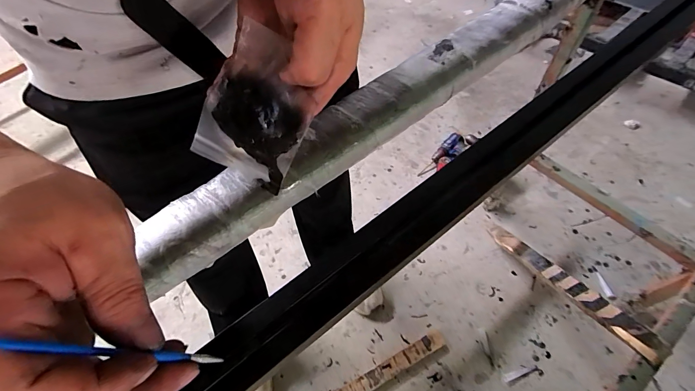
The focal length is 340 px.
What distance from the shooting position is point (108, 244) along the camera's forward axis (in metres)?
0.159

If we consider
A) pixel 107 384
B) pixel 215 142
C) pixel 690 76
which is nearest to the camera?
pixel 107 384

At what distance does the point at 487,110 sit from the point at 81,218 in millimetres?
1529

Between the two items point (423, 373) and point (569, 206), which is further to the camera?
point (569, 206)

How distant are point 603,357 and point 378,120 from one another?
96.2 cm

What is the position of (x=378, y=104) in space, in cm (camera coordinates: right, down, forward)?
(3.3, -9.8, 36.3)

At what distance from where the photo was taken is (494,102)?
1467 millimetres

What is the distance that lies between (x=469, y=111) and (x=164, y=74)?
1.343 metres

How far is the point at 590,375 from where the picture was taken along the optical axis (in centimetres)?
86.4

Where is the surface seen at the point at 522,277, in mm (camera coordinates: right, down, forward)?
(528, 246, 1018)

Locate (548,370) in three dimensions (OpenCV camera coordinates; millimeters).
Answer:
(522, 456, 879)

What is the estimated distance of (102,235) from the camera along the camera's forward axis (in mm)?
158

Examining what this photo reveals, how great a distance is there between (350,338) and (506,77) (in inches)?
51.04

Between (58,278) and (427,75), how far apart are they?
0.369 m

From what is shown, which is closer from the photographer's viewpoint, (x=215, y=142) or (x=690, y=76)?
(x=215, y=142)

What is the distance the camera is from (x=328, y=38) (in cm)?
20.2

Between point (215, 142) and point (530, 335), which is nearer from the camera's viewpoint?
point (215, 142)

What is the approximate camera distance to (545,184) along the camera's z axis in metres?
1.189

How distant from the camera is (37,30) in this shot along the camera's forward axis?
12.08 inches

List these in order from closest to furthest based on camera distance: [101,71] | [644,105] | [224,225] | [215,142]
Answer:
[215,142], [224,225], [101,71], [644,105]

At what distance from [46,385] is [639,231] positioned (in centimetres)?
100.5

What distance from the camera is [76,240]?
0.153 meters

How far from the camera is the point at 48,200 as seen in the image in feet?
0.498
